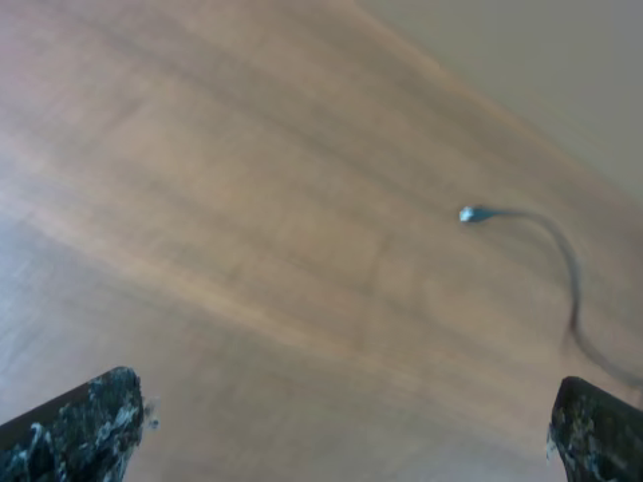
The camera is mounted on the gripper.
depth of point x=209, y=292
about 20.8 cm

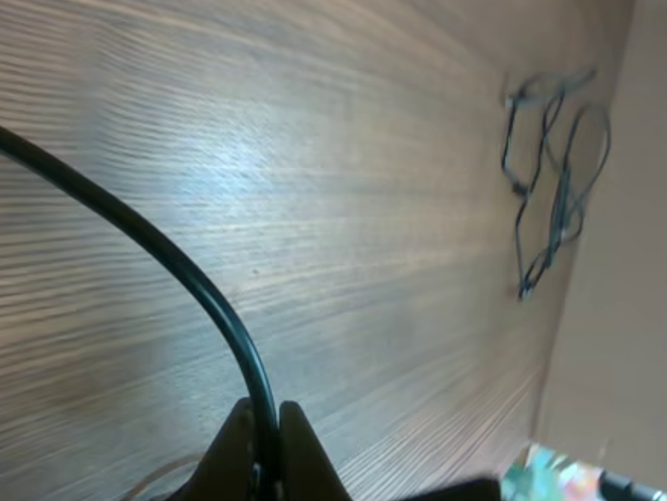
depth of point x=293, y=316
about 24.0 cm

